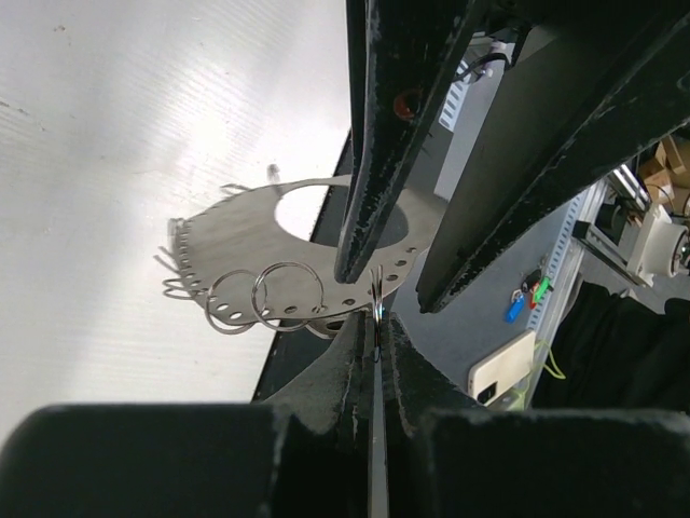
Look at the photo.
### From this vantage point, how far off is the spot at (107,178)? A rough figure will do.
308 mm

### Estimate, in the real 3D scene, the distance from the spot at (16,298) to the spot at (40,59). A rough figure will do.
139 mm

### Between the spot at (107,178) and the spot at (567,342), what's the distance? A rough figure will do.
909 mm

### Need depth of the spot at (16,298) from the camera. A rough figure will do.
295 mm

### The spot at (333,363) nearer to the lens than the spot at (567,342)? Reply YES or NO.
YES

